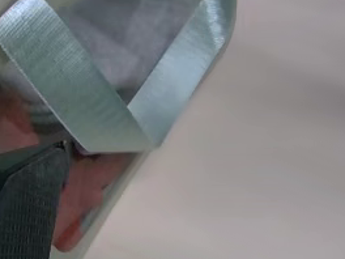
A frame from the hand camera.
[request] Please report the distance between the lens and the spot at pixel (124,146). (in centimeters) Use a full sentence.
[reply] The range from the camera to the spot at pixel (124,146) is 22.4 cm.
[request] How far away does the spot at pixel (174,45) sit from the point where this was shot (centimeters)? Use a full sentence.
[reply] From the viewpoint of this photo, the spot at pixel (174,45) is 27.7 cm away.
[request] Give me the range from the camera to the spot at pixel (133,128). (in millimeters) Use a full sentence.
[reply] The spot at pixel (133,128) has a depth from the camera of 220 mm.
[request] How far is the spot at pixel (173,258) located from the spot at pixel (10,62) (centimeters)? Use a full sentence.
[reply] The spot at pixel (173,258) and the spot at pixel (10,62) sit about 13.7 cm from each other.
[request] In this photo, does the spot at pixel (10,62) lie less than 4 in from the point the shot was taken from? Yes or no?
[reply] no
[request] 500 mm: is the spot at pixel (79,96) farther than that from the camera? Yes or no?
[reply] no
